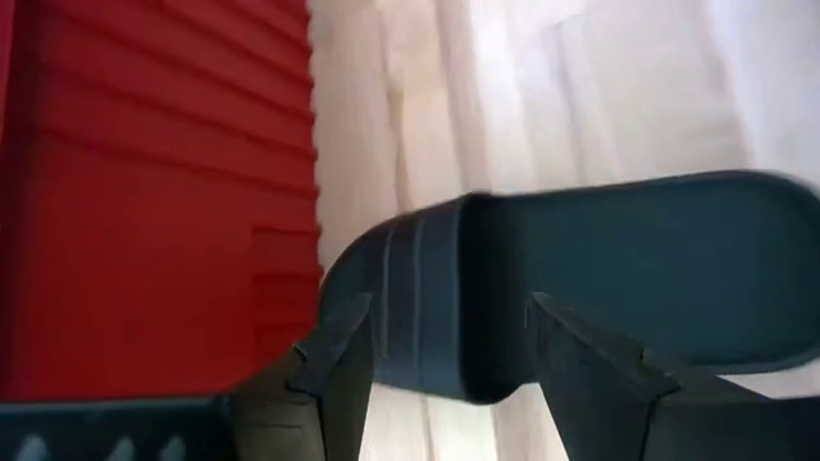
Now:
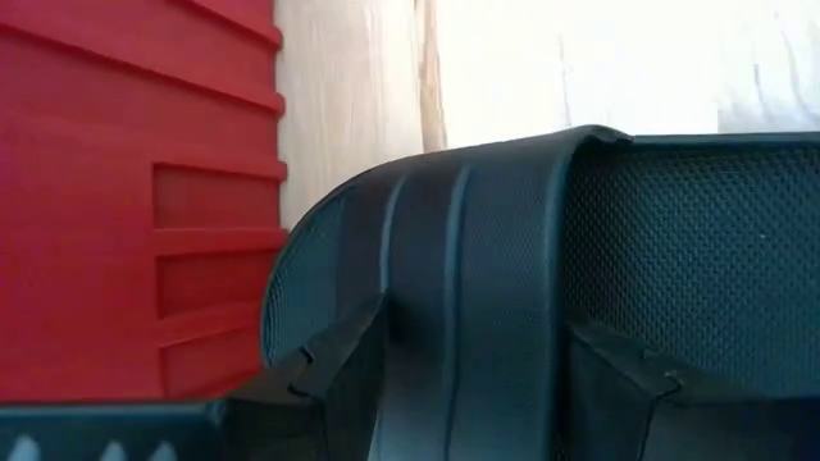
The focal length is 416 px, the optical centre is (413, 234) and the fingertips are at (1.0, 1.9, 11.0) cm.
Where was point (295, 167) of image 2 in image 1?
[327, 226]
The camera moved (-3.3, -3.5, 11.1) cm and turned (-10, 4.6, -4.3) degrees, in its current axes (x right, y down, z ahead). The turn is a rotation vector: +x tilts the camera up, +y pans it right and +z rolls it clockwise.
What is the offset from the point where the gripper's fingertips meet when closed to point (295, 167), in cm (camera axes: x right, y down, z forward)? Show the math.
Same point in image 1: (327, 226)
Lens distortion: small
With the camera's turn undone = (327, 226) rotated by (10, -4.6, 4.3) degrees = (293, 143)
Shift in y = 143 − 167 = -24 px
Pixels from centre = 143 − 234 = -91 px
Depth = (focal length × move down − pixels from centre × move ahead) / shift = (416 × (-3.5) − (-91) × 11.1) / (-24) = (-1456 − (-1010.1)) / (-24) = -445.9 / (-24) = 18.6 cm
Right of the camera = (x − centre x) × depth / focal length = (295 − 413) × 18.6 / 416 = -5.3 cm
Down from the camera = (y − centre y) × depth / focal length = (167 − 234) × 18.6 / 416 = -3.0 cm
Offset = (right, down, depth) − fingertips = (-5.3, -3.0, 18.6) − (1.0, 1.9, 11.0) = (-6.3, -4.9, 7.6) cm
Between the fingers? no
